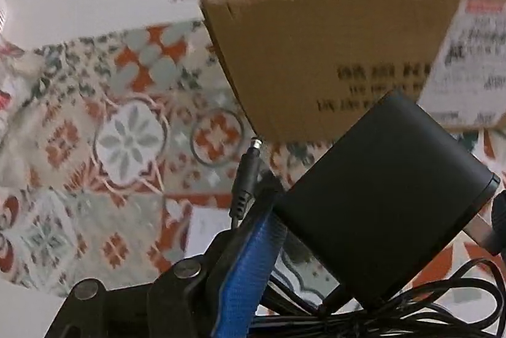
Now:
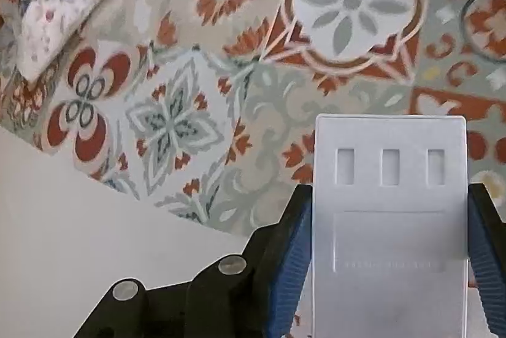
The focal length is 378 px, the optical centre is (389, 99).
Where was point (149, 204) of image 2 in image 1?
[44, 293]
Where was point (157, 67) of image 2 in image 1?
[32, 204]
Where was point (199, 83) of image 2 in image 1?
[55, 211]
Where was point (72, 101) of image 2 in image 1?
out of view
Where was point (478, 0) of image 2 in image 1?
[202, 121]
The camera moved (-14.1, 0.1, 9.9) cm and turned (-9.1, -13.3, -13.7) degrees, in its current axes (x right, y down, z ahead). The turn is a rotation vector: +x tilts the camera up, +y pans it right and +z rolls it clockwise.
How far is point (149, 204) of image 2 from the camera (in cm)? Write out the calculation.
Same point in image 1: (44, 293)
Lens distortion: too large to triangulate
Depth by eye ≈ 18.6 cm
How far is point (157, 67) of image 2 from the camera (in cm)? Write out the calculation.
Same point in image 1: (32, 204)
Lens distortion: too large to triangulate
Depth by eye ≈ 21.9 cm
